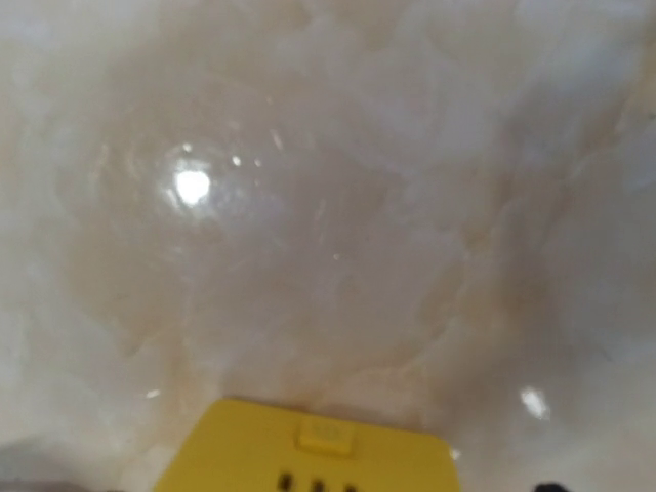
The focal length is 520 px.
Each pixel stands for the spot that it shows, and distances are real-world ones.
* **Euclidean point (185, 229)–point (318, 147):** 1.5 inches
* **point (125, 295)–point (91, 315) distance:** 0.5 inches
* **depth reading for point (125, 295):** 5.0 inches
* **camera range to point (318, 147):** 4.7 inches
